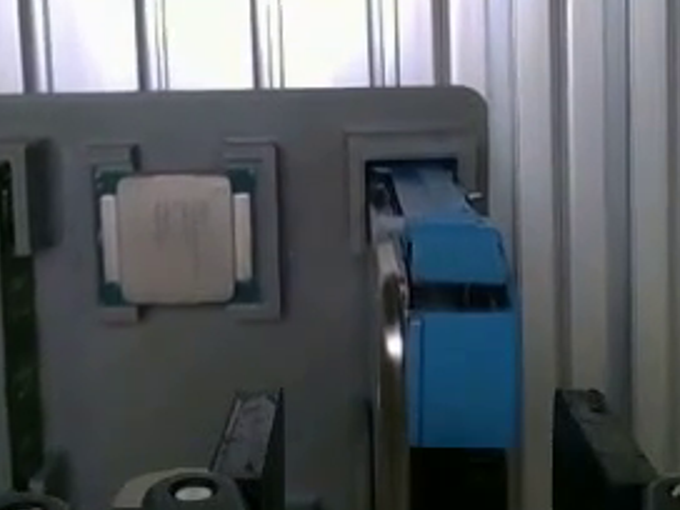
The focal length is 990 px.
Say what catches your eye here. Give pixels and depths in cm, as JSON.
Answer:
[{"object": "green memory stick", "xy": [13, 281], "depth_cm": 32.1}, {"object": "blue carrier", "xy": [458, 338], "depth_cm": 18.6}]

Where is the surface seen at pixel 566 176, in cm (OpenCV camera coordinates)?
(7.8, -2.7, 33.9)

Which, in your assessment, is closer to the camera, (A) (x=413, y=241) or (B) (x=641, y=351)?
(A) (x=413, y=241)

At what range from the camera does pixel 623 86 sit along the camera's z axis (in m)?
0.33

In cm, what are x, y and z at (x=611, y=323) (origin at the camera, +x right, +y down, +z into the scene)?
(9.5, 2.3, 35.0)

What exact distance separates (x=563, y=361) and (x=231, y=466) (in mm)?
243

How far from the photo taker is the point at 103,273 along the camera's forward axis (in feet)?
1.07

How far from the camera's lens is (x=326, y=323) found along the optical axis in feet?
1.11

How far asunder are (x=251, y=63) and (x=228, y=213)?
0.171ft

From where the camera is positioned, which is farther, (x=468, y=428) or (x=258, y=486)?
(x=468, y=428)

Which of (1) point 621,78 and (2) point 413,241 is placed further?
(1) point 621,78

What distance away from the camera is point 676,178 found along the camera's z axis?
0.34 metres

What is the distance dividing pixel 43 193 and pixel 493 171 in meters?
0.15

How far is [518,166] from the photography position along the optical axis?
1.106ft

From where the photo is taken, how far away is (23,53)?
32.8 centimetres

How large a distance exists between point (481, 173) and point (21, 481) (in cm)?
18.2

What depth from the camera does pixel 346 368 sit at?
13.52 inches

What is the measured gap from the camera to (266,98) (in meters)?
0.33
